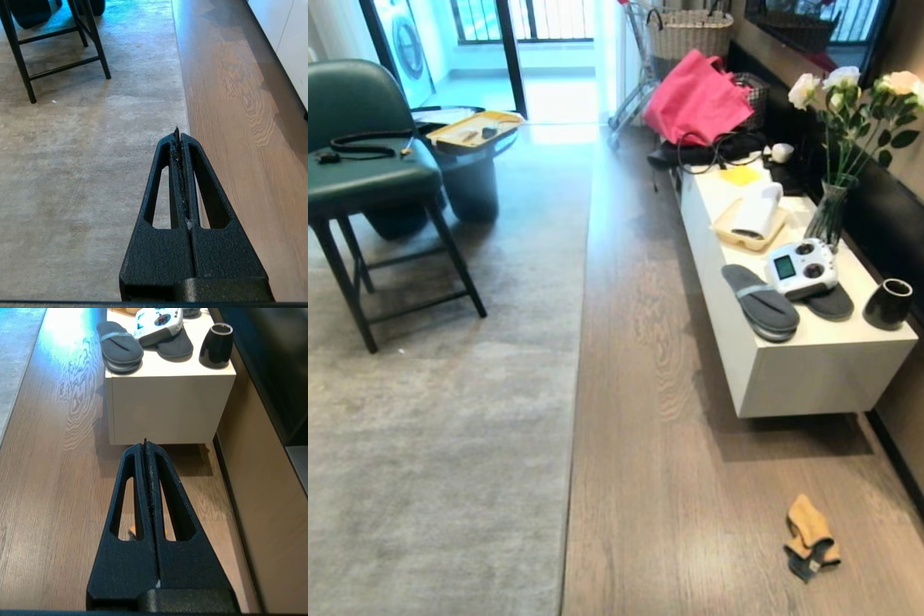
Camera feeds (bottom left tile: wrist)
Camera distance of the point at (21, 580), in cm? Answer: Maybe 80.8 centimetres.
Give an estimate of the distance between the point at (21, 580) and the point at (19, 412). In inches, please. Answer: Around 30.6 inches.
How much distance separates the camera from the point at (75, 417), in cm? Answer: The point at (75, 417) sits about 125.4 centimetres away.
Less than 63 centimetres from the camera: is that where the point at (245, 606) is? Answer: No
